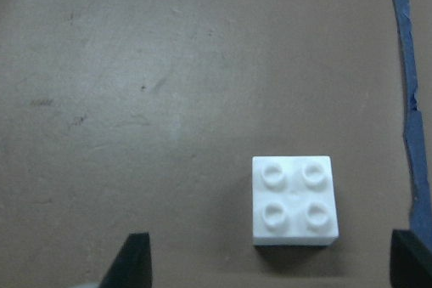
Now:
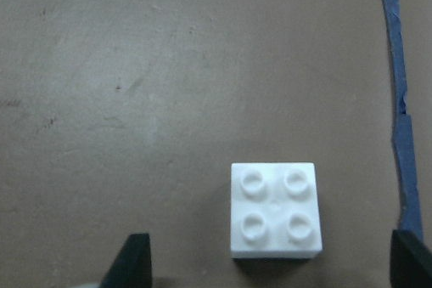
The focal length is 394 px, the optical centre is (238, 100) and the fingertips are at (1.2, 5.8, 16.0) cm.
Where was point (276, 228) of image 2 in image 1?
[295, 216]
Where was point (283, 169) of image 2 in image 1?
[301, 162]
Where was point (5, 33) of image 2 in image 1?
[36, 37]
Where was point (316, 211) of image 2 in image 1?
[332, 201]
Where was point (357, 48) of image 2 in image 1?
[370, 48]
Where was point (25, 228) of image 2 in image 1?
[60, 218]
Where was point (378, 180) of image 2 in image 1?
[391, 172]
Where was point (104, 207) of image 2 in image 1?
[133, 198]
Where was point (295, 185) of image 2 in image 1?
[313, 177]
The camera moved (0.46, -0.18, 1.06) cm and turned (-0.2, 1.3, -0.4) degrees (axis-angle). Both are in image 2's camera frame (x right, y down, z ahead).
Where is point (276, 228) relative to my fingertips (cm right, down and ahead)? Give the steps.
Same point in image 1: (295, 216)
Lens distortion: small
Corrected for the turn = (295, 216) rotated by (0.2, -1.3, 0.4) degrees = (285, 215)
Parallax in y = 215 - 228 = -13 px
Pixels from centre = 215 - 100 = 115 px
Depth = (focal length * move down - pixels from centre * move ahead) / parallax = (394 * (-0.18) - 115 * 1.06) / (-13) = (-70.92 - 121.9) / (-13) = -192.82 / (-13) = 14.8 cm
Right of the camera = (x - centre x) * depth / focal length = (276 - 238) * 14.8 / 394 = 1.4 cm
Down from the camera = (y - centre y) * depth / focal length = (228 - 100) * 14.8 / 394 = 4.8 cm
Offset = (right, down, depth) - fingertips = (1.4, 4.8, 14.8) - (1.2, 5.8, 16.0) = (0.2, -1.0, -1.2) cm
If I closed now, would that point be between the fingertips? maybe
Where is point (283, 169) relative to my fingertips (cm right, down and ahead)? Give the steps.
Same point in image 1: (301, 162)
Lens distortion: small
Corrected for the turn = (301, 162) rotated by (0.2, -1.3, 0.4) degrees = (291, 161)
Parallax in x = 291 - 283 = 8 px, too small to triangulate
Depth ≈ 14.8 cm
Right of the camera = (x - centre x) * depth / focal length = (283 - 238) * 14.8 / 394 = 1.7 cm
Down from the camera = (y - centre y) * depth / focal length = (169 - 100) * 14.8 / 394 = 2.6 cm
Offset = (right, down, depth) - fingertips = (1.7, 2.6, 14.8) - (1.2, 5.8, 16.0) = (0.5, -3.2, -1.2) cm
If I closed now, would that point be between the fingertips? no
